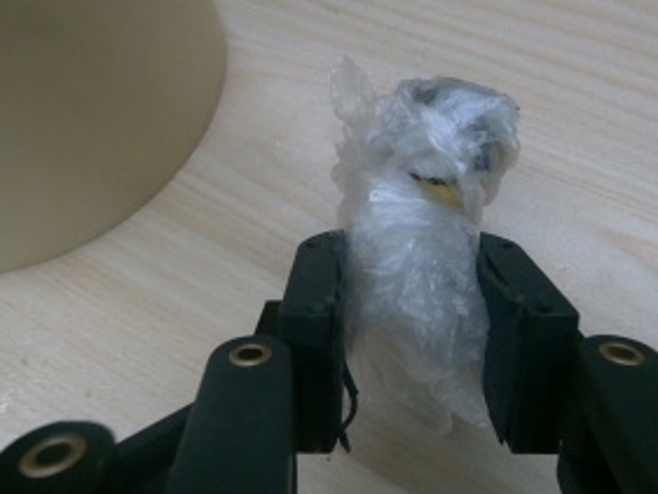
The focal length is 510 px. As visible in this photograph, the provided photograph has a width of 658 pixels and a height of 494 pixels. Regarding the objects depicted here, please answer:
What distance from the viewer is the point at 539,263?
130mm

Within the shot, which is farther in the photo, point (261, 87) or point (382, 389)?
point (261, 87)

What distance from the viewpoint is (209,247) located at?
0.143m

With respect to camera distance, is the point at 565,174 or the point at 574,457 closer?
the point at 574,457

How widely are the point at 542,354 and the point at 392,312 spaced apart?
25 millimetres

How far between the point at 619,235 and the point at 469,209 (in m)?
0.062

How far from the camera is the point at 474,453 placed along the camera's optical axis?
0.369ft

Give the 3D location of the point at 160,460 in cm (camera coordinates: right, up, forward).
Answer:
(-2.1, -2.6, 6.4)

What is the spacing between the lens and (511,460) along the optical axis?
11.1 cm

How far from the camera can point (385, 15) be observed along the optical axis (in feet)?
0.555

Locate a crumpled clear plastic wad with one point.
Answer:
(425,209)

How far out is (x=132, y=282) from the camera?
141 mm

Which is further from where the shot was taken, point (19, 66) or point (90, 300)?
point (90, 300)

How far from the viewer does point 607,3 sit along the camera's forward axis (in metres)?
0.162

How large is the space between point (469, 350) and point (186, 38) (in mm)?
109

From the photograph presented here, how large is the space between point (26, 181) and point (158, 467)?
8.5 centimetres

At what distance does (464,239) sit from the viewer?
0.301 ft

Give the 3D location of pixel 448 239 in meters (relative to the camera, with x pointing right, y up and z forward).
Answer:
(0.022, 0.001, 0.091)
